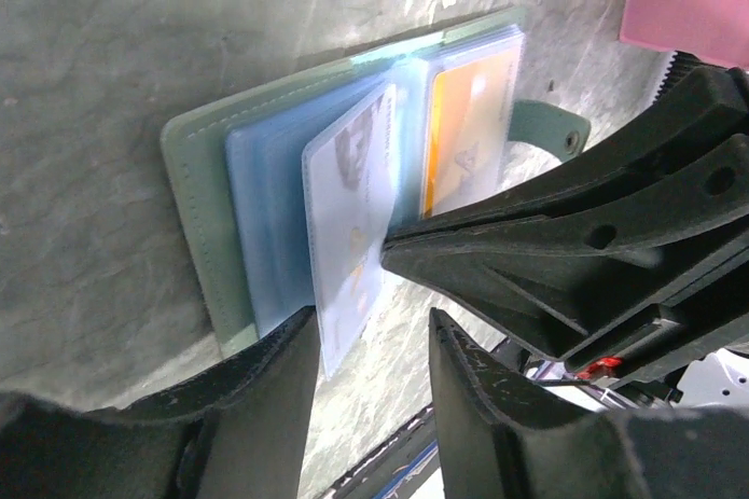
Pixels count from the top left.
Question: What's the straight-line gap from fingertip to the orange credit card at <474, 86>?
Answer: Roughly 0.100 m

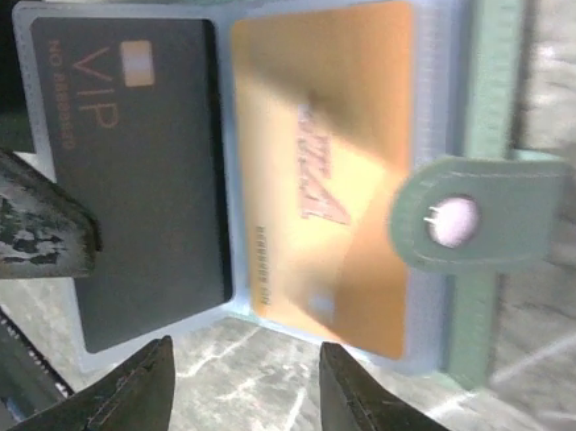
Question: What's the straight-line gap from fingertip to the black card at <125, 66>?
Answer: Roughly 0.079 m

